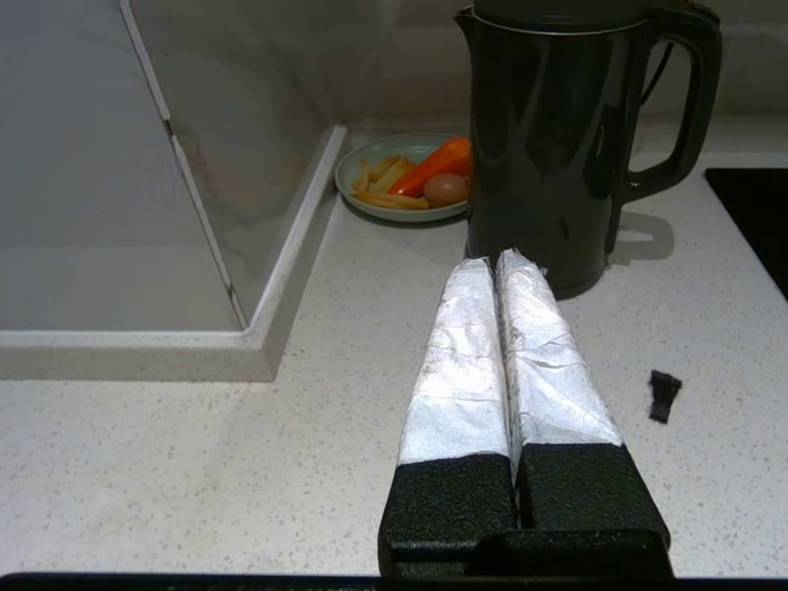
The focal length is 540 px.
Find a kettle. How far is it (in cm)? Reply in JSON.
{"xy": [550, 140], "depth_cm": 40.1}
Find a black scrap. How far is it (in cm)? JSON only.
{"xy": [664, 396], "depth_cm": 41.4}
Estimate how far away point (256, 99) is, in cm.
43.5
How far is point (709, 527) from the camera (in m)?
0.338
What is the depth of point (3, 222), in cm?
35.4
